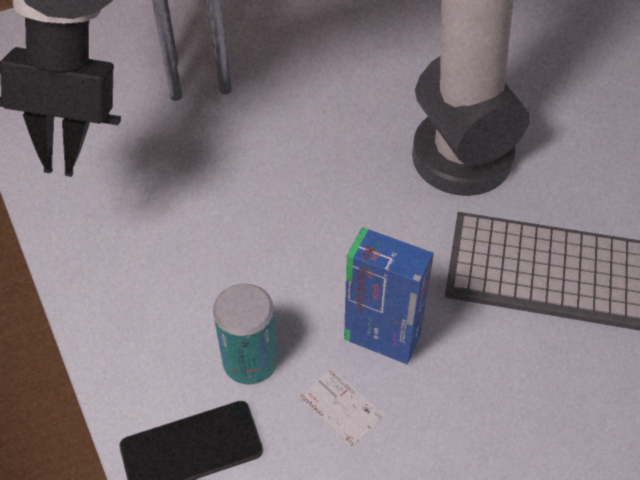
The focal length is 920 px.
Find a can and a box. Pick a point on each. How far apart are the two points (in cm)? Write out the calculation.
Can: pixel (246, 333), depth ≈ 98.3 cm
Box: pixel (386, 294), depth ≈ 99.5 cm
Gap in the image plane ≈ 15.5 cm
Depth gap = 99.5 - 98.3 = 1.2 cm
Distance = √(gap in the image plane² + depth gap²) = √(15.5² + 1.2²) = 15.5 cm
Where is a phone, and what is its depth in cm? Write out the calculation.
Location: (193, 445)
Edge pixels: (125, 469), (255, 427)
Apparent size = √((255 - 125)² + (469 - 427)²) = 137 px
Physical size ≈ 14.9 cm
Depth = focal length · physical size / apparent size = 920 · 14.9 / 137 = 100.1 cm
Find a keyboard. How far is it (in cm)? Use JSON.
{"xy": [545, 270], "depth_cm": 115.1}
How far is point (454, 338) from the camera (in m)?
1.115
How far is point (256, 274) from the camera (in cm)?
117.1
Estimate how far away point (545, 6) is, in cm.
146.9
